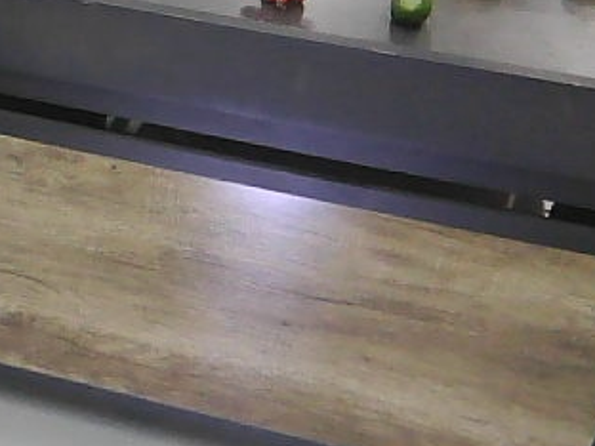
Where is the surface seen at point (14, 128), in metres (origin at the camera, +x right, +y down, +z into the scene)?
(-0.357, -0.120, 1.165)

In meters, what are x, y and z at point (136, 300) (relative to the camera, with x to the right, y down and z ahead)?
(-0.220, 0.106, 1.269)

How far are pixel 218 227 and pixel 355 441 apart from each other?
0.382m

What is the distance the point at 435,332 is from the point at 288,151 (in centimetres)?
30.1

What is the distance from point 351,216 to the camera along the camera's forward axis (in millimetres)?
1151

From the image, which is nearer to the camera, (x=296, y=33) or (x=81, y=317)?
(x=296, y=33)

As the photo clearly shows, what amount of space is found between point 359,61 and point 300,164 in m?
0.195

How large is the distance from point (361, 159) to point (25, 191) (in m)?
0.448

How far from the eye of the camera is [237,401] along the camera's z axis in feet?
4.361

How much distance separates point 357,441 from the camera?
1331 millimetres

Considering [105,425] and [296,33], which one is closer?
[296,33]

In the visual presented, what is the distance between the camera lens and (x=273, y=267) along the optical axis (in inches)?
47.47

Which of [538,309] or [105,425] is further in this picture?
[105,425]

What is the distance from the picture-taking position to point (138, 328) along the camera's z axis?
4.243 feet

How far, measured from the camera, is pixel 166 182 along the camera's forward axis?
1.168 m

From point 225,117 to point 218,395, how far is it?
449mm

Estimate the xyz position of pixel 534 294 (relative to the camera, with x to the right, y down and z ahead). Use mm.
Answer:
(282, 87, 1165)

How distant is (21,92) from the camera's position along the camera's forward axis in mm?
1105

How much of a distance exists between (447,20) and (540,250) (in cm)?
33.6

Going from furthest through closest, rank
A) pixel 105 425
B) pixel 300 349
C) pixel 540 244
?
pixel 105 425 → pixel 300 349 → pixel 540 244

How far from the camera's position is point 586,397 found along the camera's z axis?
1.229 metres

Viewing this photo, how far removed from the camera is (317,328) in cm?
124.2

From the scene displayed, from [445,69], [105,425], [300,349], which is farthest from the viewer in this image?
[105,425]
